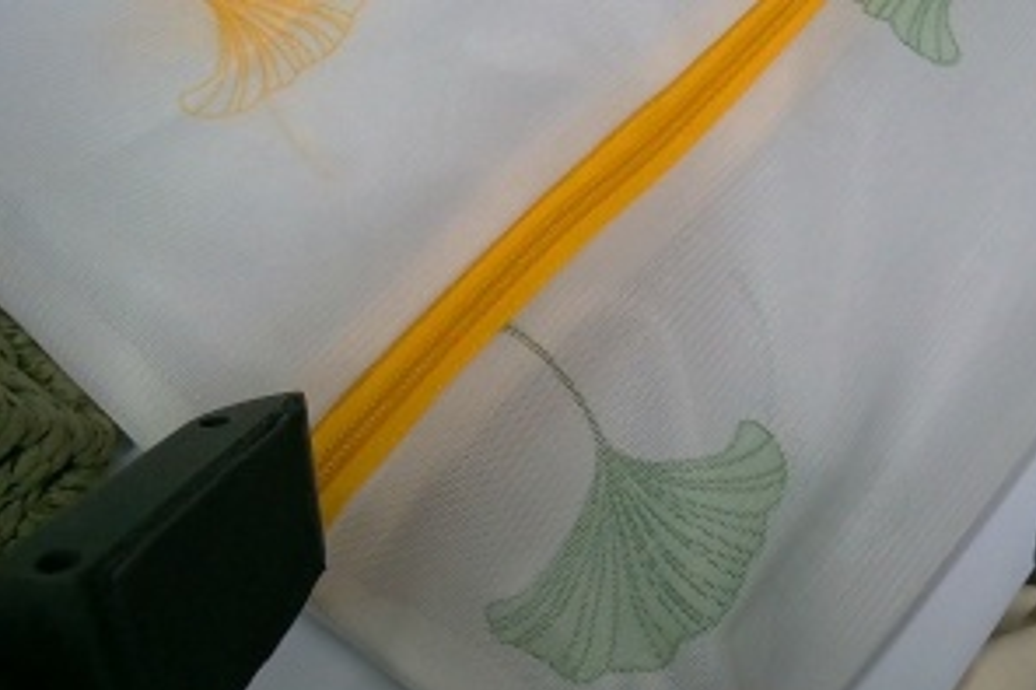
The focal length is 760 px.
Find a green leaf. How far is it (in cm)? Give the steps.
Location: (638, 541)
Edge pixels: (586, 506), (738, 594)
Size in pixels = sqrt((738 - 586)^2 + (594 - 506)^2) = 176 px
Real size ≈ 3.1 cm
Depth = focal length * real size / size in pixels = 760 * 3.1 / 176 = 13.4 cm
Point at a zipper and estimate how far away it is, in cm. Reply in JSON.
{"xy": [565, 211], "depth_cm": 14.4}
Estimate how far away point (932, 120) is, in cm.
15.6
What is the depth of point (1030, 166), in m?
0.157
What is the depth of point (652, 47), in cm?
15.3
